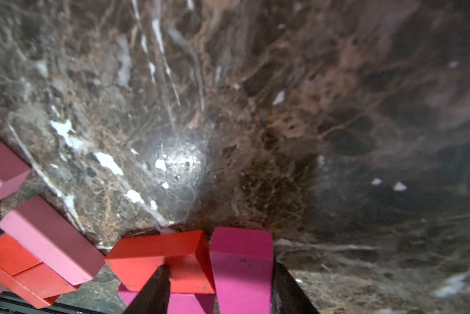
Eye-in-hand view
The side of the gripper that the red block at [158, 248] is on is the left.
To line up with the magenta block at [242, 271], the gripper must shift right.
